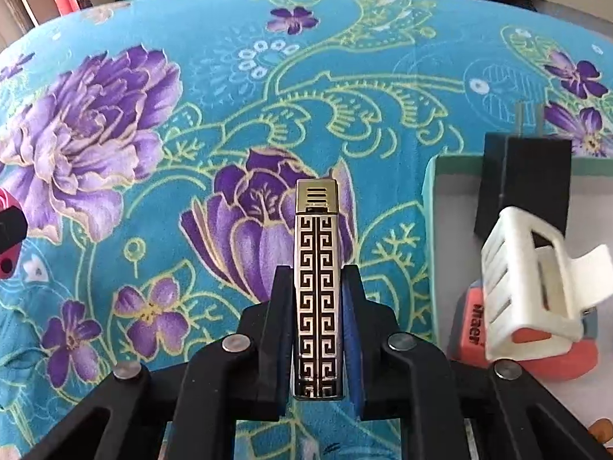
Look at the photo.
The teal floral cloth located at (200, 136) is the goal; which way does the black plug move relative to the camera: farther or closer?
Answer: farther
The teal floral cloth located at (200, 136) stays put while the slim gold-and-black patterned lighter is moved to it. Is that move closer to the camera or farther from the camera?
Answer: farther
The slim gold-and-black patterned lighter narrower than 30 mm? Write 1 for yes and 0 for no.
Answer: 1
